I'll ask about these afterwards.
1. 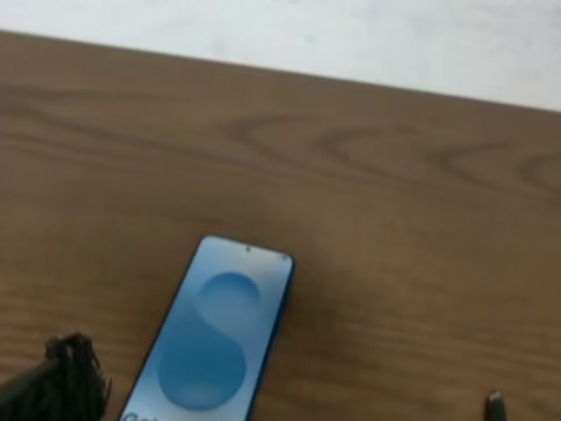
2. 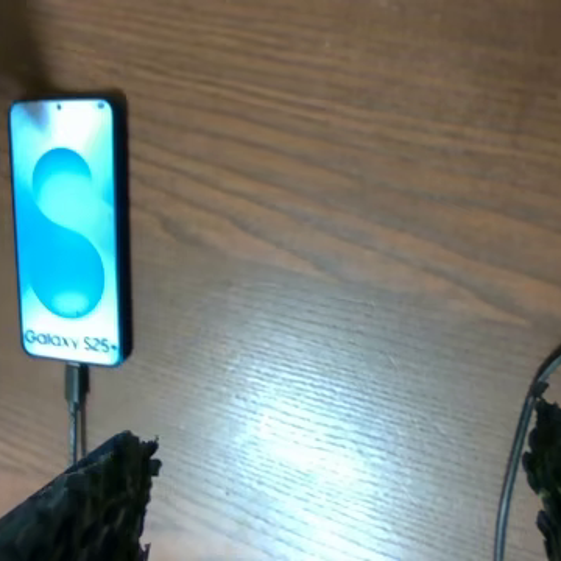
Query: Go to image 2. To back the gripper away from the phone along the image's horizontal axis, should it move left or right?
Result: right
